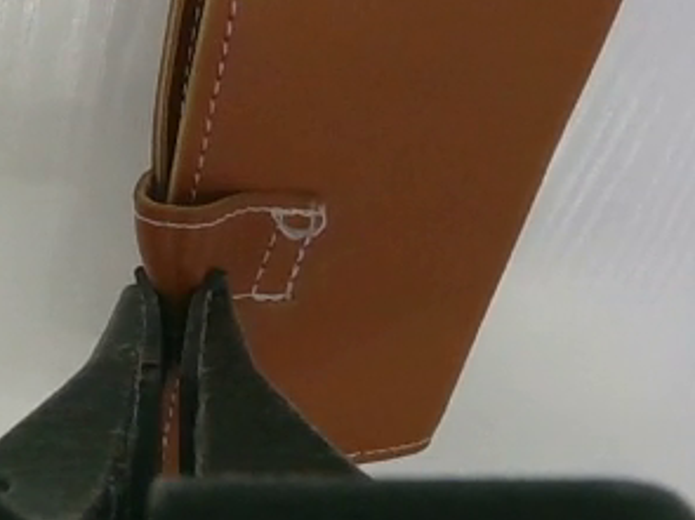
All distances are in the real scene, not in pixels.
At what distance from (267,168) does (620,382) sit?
0.388 feet

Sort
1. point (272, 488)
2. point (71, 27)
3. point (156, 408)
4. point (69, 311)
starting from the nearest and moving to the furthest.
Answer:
point (272, 488), point (156, 408), point (71, 27), point (69, 311)

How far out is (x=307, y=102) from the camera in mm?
135

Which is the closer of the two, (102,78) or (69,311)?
(102,78)

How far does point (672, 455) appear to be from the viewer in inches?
9.42

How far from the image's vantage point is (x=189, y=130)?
0.128 meters

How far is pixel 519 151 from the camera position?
0.158m

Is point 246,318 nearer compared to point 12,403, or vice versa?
point 246,318

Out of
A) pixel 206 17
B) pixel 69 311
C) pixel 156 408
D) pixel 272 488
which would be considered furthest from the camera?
pixel 69 311

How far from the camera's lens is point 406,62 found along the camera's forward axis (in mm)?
138

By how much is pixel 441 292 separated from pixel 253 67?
0.060 metres

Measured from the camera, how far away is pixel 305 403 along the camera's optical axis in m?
0.170

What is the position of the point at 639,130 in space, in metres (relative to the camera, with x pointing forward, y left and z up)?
(0.184, -0.055, 0.025)

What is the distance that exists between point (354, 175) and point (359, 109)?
1.1 centimetres

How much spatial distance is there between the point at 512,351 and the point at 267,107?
0.328 feet

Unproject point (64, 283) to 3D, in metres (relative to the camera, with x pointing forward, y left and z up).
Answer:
(0.177, 0.055, -0.005)

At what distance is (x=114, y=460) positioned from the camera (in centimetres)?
8.1

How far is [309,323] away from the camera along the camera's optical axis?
0.159 meters

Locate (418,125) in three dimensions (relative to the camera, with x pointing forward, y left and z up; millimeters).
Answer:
(146, -11, 21)

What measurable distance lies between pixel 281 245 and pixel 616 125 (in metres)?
0.075

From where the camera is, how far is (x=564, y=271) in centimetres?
20.0

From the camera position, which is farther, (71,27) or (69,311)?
(69,311)

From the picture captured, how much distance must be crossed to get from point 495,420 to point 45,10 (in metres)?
0.136
